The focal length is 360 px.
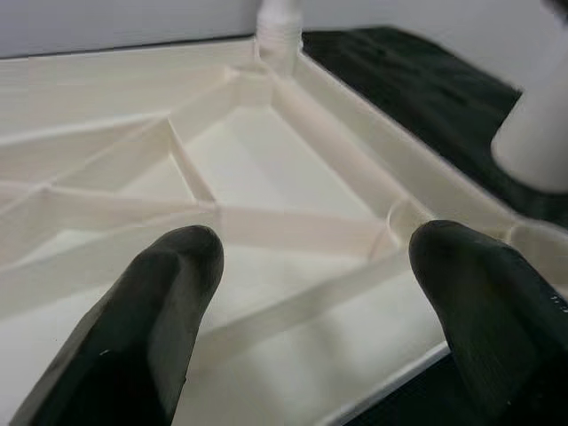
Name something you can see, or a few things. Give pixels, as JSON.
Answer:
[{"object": "ribbed underside", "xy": [267, 169]}]

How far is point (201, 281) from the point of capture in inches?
3.30

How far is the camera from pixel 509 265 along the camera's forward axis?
69mm

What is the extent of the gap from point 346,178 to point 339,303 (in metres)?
0.104

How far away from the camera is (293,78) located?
316mm

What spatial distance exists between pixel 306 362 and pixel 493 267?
0.352ft

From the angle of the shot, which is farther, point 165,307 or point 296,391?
point 296,391

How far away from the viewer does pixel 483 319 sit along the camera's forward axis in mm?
72

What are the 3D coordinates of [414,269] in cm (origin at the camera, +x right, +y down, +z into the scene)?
(3.5, 1.6, 10.0)

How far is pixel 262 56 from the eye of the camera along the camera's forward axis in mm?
312

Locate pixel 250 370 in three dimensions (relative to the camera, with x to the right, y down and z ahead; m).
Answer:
(-0.015, 0.066, 0.152)

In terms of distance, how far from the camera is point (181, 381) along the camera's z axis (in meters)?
0.075

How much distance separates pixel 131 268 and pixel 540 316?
73 mm

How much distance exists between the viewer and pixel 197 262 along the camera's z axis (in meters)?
0.081

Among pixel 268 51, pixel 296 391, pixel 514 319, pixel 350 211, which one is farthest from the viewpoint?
pixel 268 51

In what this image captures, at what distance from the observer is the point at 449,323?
0.274 ft

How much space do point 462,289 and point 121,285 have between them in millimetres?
69

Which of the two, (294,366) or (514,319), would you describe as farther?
(294,366)
